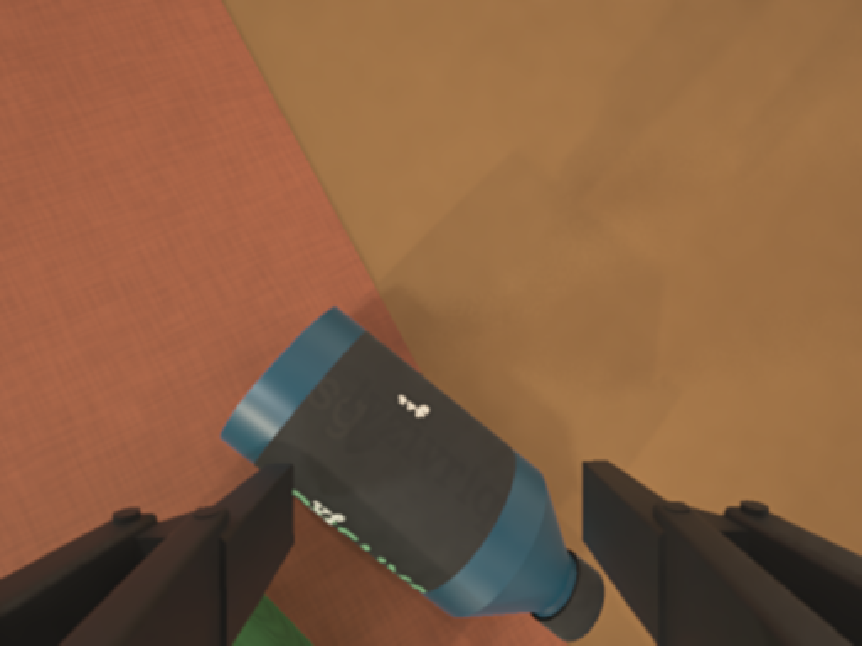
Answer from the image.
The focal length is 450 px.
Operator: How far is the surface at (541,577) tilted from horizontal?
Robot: 33 deg
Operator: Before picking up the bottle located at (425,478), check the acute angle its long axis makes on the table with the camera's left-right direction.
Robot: 38 deg
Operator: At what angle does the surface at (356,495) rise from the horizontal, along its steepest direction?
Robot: 31 deg
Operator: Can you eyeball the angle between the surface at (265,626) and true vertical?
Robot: 0 deg
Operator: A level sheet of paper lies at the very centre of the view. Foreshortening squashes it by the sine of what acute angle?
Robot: 74 deg
